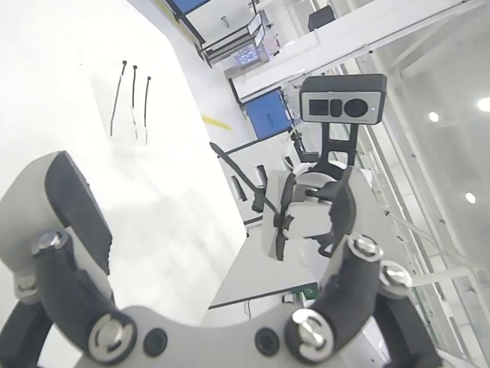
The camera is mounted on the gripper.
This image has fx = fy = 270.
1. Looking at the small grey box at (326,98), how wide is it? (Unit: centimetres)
Somewhere near 4.3 cm.
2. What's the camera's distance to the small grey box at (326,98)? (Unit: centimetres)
The camera is 24.8 cm from the small grey box at (326,98).
